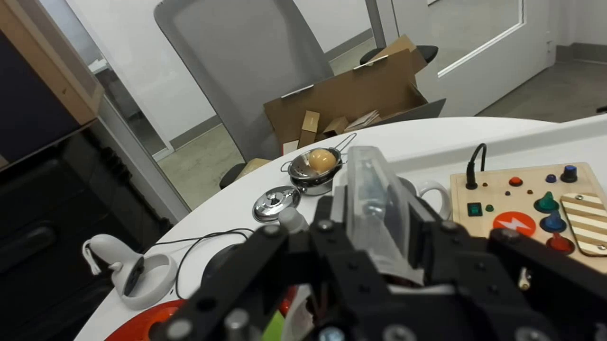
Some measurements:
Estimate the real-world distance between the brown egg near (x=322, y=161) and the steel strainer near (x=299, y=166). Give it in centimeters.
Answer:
About 5 centimeters apart.
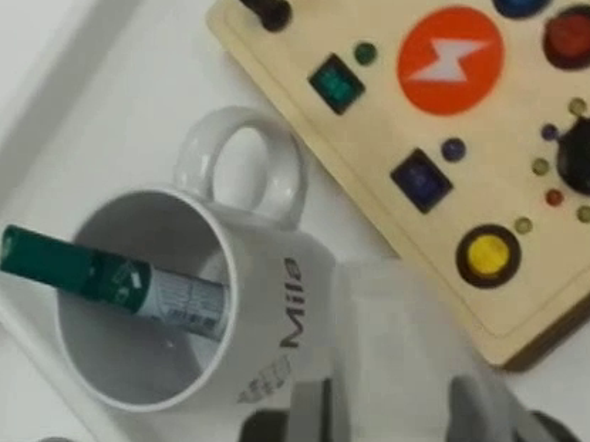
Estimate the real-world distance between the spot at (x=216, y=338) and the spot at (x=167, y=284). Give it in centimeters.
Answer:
About 3 centimeters apart.
